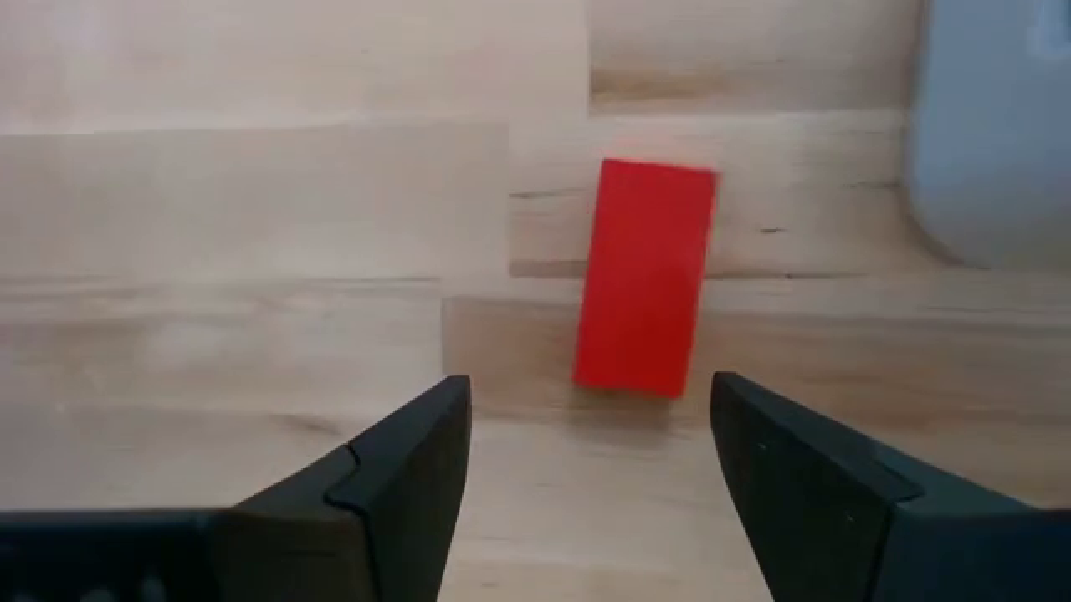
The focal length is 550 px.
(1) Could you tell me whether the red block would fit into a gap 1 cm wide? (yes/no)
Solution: No.
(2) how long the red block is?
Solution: 5.9 cm.
